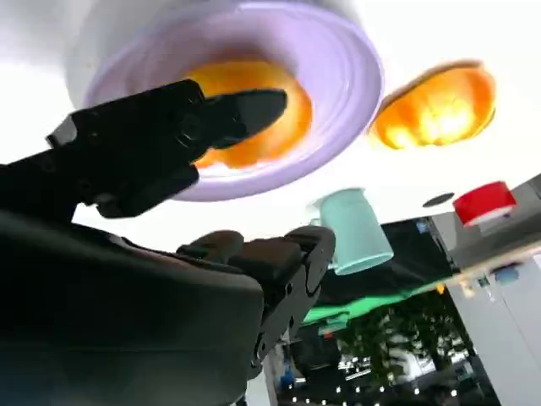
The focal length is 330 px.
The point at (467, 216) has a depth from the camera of 624 millimetres.
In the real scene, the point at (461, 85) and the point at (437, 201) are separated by 399 millimetres, point to point.
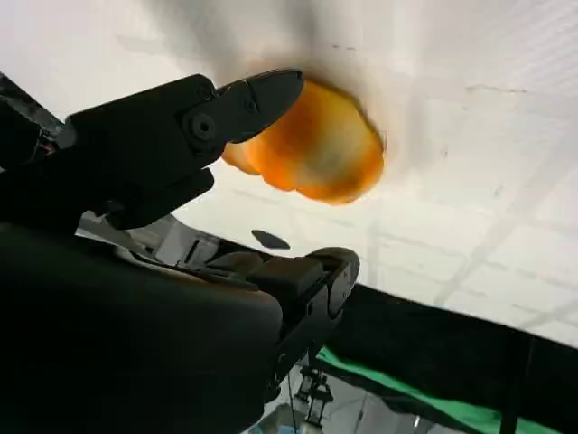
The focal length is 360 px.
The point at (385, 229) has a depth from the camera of 301 millimetres.
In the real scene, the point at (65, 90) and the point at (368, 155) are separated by 265 millimetres, point to point.
